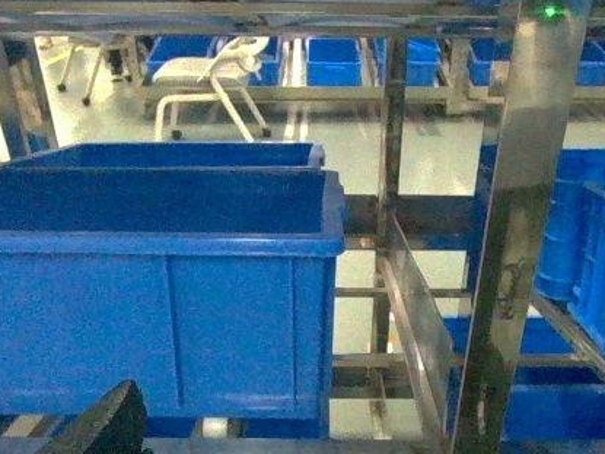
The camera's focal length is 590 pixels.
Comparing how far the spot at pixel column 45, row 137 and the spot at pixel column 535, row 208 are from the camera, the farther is the spot at pixel column 45, row 137.
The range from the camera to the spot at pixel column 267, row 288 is 0.467 m.
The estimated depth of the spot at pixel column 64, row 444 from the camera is 0.082 m.
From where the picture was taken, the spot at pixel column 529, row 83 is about 0.314 m away.
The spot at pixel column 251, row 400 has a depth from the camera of 0.502 m.
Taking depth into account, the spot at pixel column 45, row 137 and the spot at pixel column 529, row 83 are 0.994 m apart.
